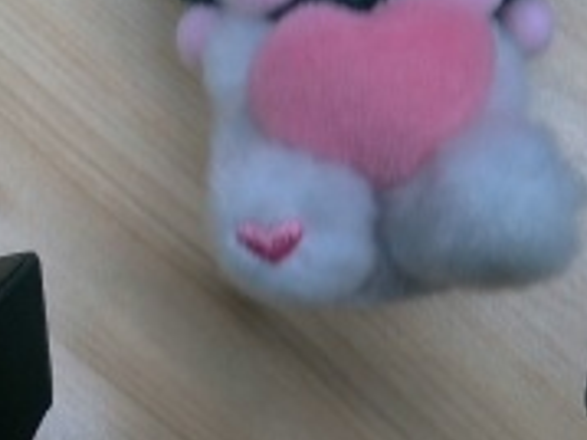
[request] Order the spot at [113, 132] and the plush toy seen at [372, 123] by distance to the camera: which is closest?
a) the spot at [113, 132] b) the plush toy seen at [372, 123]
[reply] b)
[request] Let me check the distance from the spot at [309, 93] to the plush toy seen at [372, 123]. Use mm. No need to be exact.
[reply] 9 mm.
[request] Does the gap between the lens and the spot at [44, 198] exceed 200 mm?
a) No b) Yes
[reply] a)
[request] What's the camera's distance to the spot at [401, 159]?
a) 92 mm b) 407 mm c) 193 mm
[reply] a)
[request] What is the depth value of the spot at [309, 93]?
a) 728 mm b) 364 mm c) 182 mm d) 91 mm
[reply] d)
